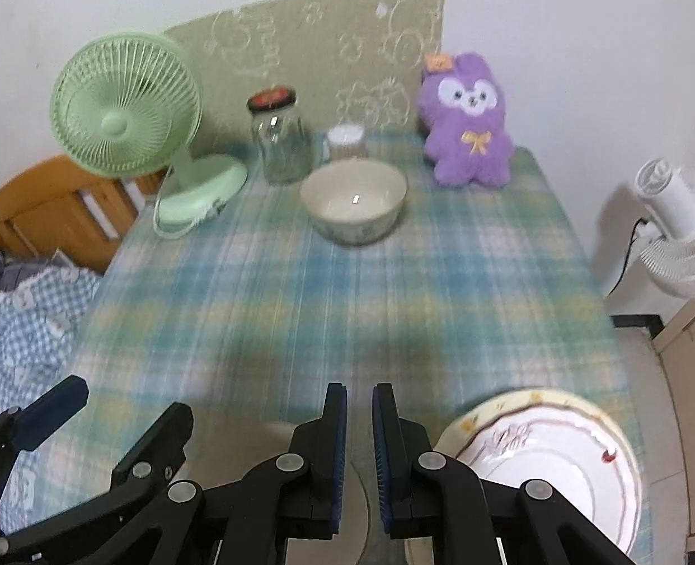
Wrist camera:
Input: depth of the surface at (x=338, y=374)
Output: 320 mm
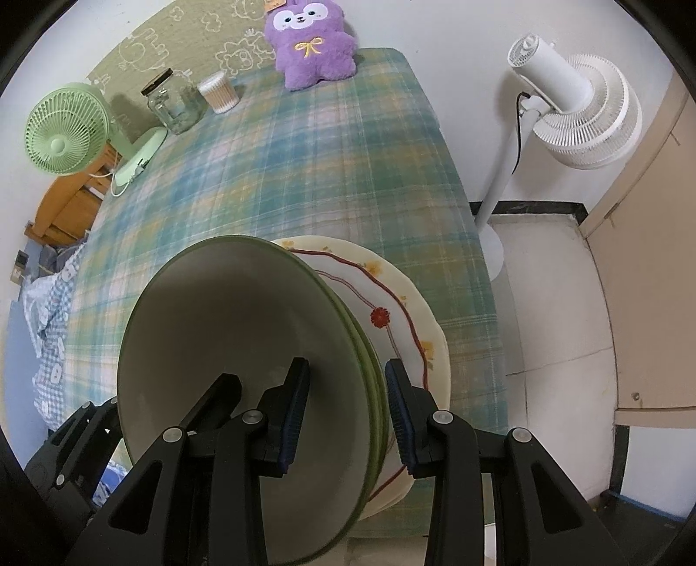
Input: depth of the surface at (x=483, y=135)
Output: 575 mm
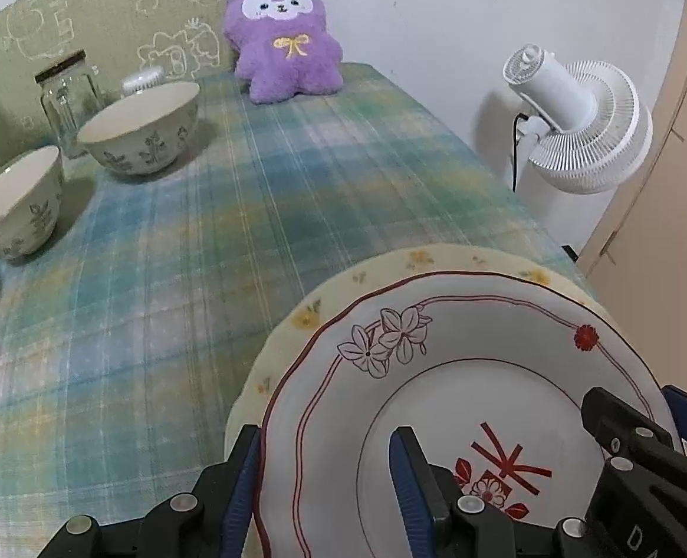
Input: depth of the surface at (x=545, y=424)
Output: 130 mm
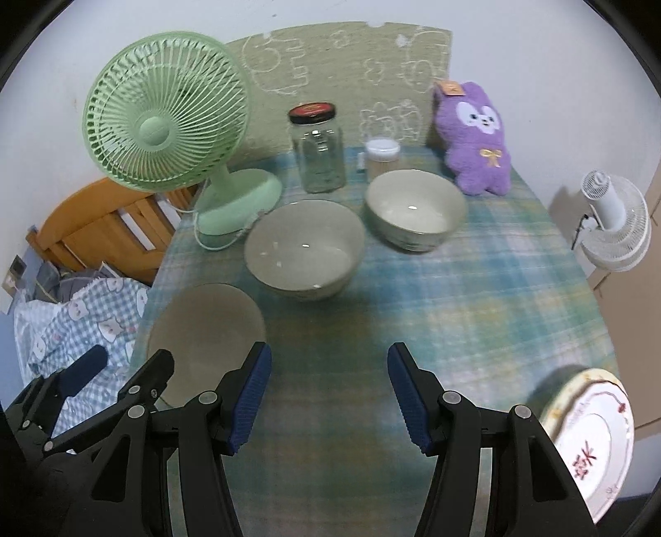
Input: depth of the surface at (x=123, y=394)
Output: 80 mm
